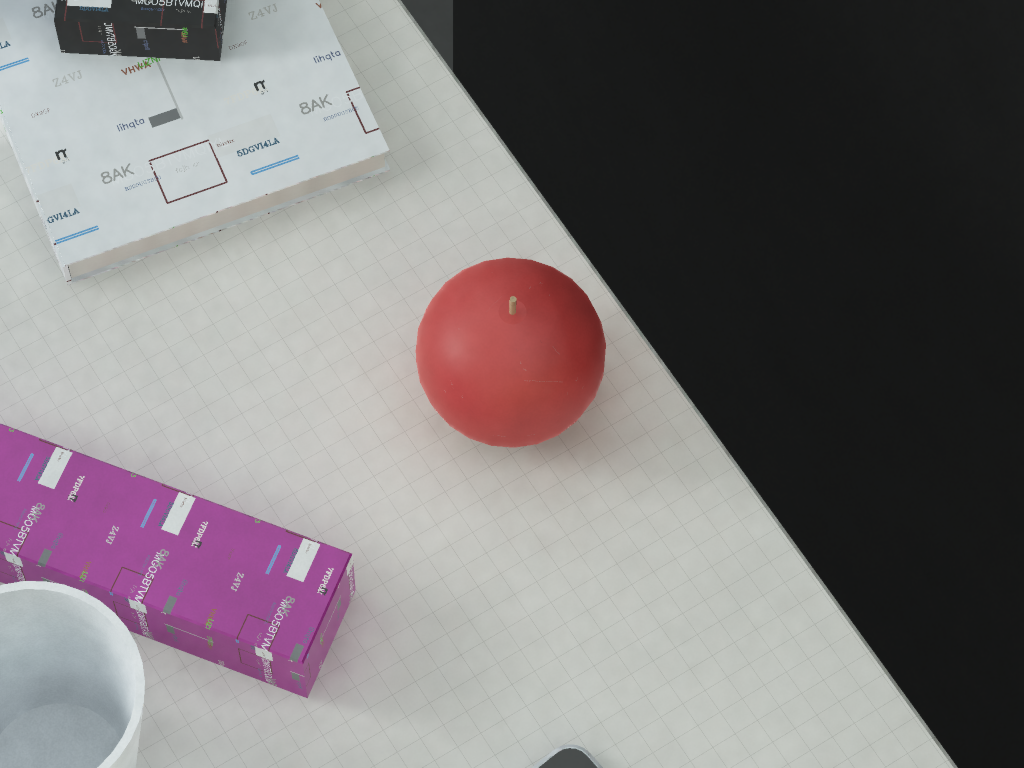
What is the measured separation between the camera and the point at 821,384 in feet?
5.390

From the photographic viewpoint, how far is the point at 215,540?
1033mm

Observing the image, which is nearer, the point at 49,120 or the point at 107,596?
the point at 107,596

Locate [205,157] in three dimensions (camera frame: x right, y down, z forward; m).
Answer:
(-0.124, -0.092, 1.130)

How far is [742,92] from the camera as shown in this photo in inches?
60.23

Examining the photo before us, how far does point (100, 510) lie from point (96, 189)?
0.152 meters

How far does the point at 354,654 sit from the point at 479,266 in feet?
0.507

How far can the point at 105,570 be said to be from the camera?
1027mm

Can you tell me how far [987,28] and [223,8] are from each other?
0.343 meters

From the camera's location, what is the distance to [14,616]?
3.227ft

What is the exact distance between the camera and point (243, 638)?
1.016 metres

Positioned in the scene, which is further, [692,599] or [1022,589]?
[1022,589]

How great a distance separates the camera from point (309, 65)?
45.27 inches

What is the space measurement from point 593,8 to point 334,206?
22.22 inches

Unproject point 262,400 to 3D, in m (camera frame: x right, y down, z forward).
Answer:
(-0.098, 0.007, 1.101)

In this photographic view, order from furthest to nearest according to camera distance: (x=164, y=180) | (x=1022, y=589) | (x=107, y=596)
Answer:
(x=1022, y=589) → (x=164, y=180) → (x=107, y=596)

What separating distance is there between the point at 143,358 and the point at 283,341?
5.6 centimetres

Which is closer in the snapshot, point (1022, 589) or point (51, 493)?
point (51, 493)

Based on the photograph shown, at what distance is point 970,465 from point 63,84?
587mm

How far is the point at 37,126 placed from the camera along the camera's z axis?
1135 millimetres

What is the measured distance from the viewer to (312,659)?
1.028m

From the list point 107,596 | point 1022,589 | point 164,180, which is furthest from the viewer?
point 1022,589

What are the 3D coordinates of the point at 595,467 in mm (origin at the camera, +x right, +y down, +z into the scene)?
(33, 33, 1091)
